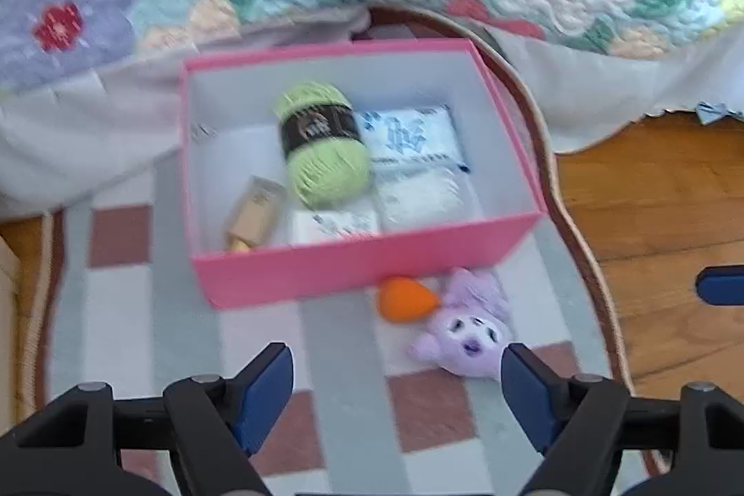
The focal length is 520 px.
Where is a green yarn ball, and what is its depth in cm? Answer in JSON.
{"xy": [326, 148], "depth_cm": 46.4}
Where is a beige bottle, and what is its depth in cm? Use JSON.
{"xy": [253, 214], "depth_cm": 46.1}
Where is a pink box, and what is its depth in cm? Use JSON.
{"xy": [360, 263], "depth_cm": 42.3}
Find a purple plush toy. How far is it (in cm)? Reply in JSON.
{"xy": [468, 336], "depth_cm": 43.3}
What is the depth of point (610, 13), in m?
0.44
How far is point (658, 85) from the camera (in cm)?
53.7
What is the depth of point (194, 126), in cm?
47.8
